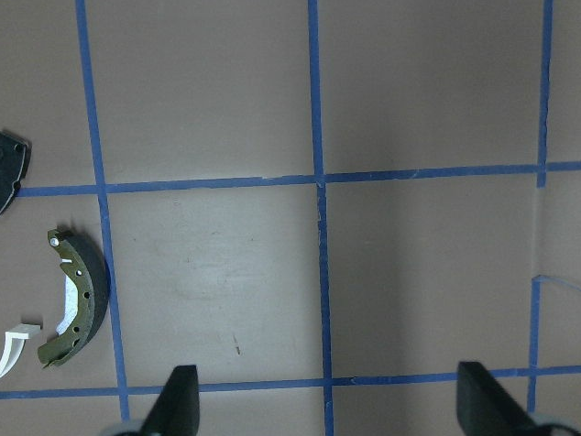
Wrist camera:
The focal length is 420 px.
Query: What is the depth value of the spot at pixel (156, 334)? Round it. Don't use digits.
Result: forty-nine centimetres
Query: Could you estimate how far the spot at pixel (71, 245) is from the camera? Round it. Don't use digits.
Result: forty-five centimetres
Query: What is the distance between the camera and the spot at pixel (281, 64)? Round it. Don't use digits.
Result: forty-five centimetres
Query: Kindly provide the distance between the spot at pixel (281, 64) and the spot at pixel (156, 334). Round it. Don't use digits.
Result: thirty-three centimetres
Query: Depth of the spot at pixel (261, 63) from the viewer? Round it. Don't use digits.
Result: forty-five centimetres
Query: How far does the spot at pixel (534, 58) lie from the point of view of this shot? Round it. Don't use digits.
Result: forty-five centimetres
Query: What distance separates the spot at pixel (395, 414) from the camera? Round it. Don't use digits.
Result: fifty-one centimetres
